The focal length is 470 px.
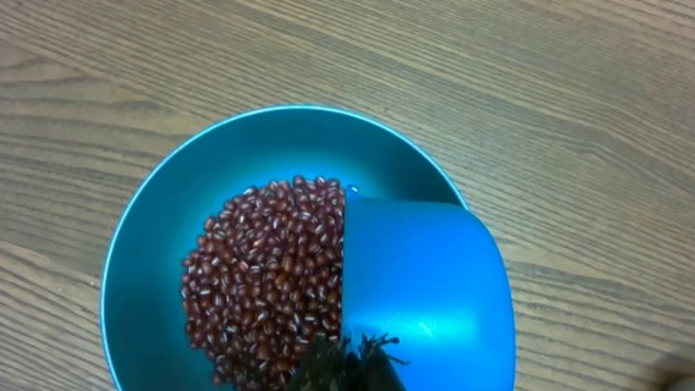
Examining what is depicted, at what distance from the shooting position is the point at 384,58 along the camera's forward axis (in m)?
0.336

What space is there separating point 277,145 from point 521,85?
7.76 inches

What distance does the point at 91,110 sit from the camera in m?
0.315

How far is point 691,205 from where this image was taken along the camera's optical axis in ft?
1.081

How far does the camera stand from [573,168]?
0.329 meters

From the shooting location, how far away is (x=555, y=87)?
0.341 m

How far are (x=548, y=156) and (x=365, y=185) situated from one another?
15.1cm

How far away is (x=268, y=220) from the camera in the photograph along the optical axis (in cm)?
25.5

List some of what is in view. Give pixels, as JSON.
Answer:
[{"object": "small blue scoop", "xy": [427, 293]}]

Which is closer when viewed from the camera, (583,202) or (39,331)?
(39,331)

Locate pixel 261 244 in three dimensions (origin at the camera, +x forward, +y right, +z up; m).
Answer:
(0.249, -0.045, -0.026)

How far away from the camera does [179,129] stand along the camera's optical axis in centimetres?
31.7

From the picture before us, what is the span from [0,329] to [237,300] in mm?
162

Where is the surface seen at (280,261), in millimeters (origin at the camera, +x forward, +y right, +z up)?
(244, -35, -34)

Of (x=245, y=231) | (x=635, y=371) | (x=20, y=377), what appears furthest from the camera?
(x=635, y=371)

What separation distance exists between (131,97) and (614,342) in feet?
1.198

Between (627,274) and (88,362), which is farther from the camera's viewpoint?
(627,274)

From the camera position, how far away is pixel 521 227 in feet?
1.045
